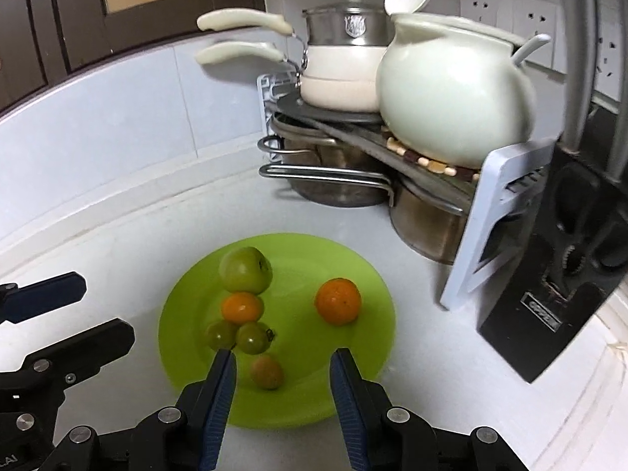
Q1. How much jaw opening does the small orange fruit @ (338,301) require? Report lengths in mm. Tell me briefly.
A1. 40mm

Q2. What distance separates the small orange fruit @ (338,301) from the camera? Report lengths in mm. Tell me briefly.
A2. About 260mm.

